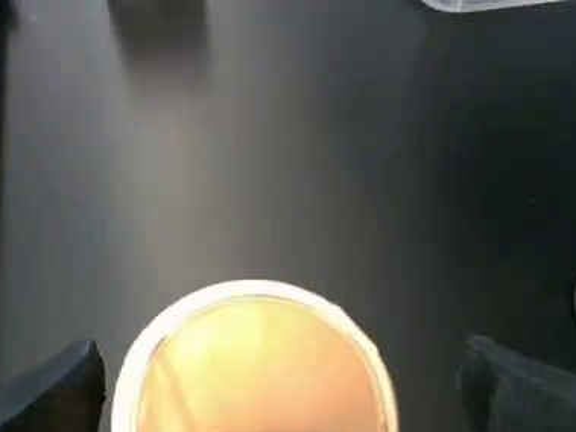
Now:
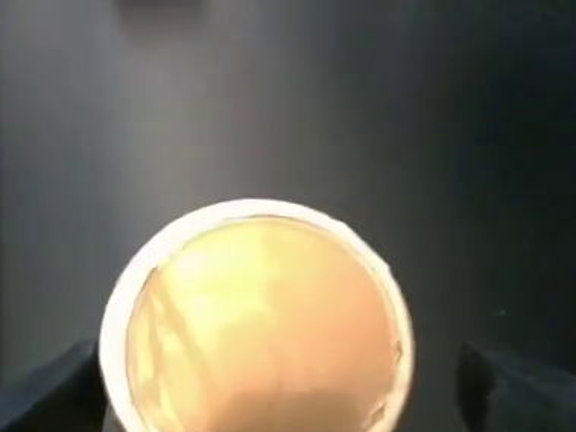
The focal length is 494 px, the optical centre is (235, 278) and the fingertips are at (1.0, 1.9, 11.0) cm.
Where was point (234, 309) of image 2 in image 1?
[230, 381]
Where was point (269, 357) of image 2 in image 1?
[260, 428]
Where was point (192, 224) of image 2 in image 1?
[200, 301]
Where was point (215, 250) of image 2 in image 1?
[214, 325]
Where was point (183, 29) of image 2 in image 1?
[189, 88]
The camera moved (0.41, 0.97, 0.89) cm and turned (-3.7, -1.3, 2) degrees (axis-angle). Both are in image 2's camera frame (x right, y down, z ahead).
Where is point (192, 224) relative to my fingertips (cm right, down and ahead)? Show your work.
Same point in image 1: (200, 301)
Lens distortion: small
With the camera's turn undone = (200, 301) rotated by (3.7, 1.3, -2) degrees = (212, 270)
Shift in y = 270 - 224 = 46 px
Pixels from centre = 270 - 278 = -8 px
Depth = (focal length * move down - pixels from centre * move ahead) / shift = (494 * 0.97 - (-8) * 0.89) / 46 = (479.18 - (-7.12)) / 46 = 486.3 / 46 = 10.6 cm
Right of the camera = (x - centre x) * depth / focal length = (192 - 235) * 10.6 / 494 = -0.9 cm
Down from the camera = (y - centre y) * depth / focal length = (224 - 278) * 10.6 / 494 = -1.2 cm
Offset = (right, down, depth) - fingertips = (-0.9, -1.2, 10.6) - (1.0, 1.9, 11.0) = (-1.9, -3.1, -0.4) cm
If I closed now, would that point be between the fingertips? no
